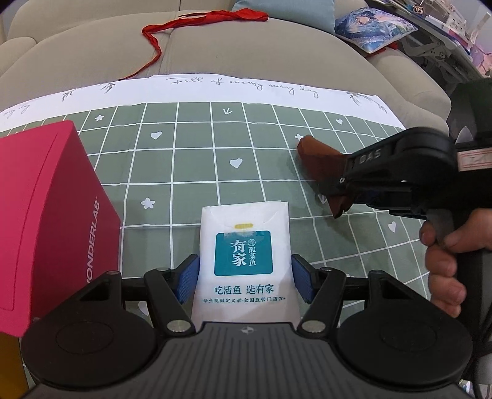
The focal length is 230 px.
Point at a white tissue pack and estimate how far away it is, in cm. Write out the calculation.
Location: (244, 245)
Edges: (200, 265), (291, 264)
Size in the image = sqrt((291 - 200)^2 + (265 - 264)^2) = 91 px
Physical size: about 5.8 cm
Distance = focal length * physical size / size in the image = 230 * 5.8 / 91 = 14.7 cm
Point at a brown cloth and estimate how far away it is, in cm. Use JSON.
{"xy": [319, 160], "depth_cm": 22.9}
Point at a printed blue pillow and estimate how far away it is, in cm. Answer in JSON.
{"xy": [374, 27], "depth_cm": 61.1}
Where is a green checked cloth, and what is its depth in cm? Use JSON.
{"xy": [191, 160], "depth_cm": 24.9}
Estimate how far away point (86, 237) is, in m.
0.118
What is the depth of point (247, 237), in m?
0.152
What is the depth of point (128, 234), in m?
0.192
